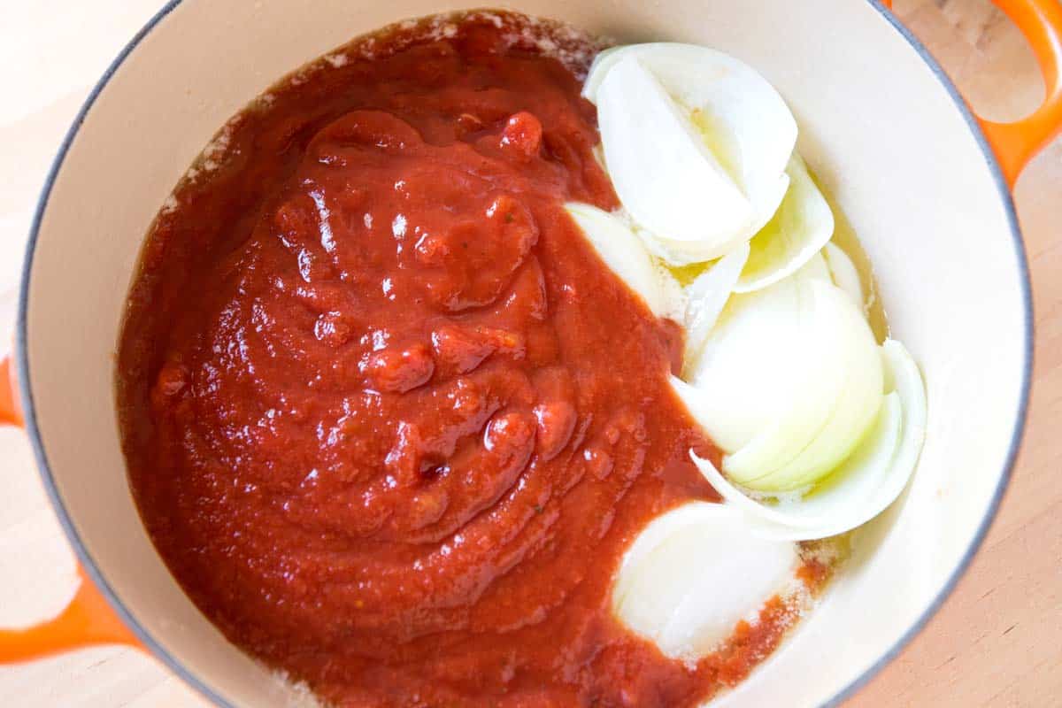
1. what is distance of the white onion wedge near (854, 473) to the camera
Its depth is about 41.1 centimetres.
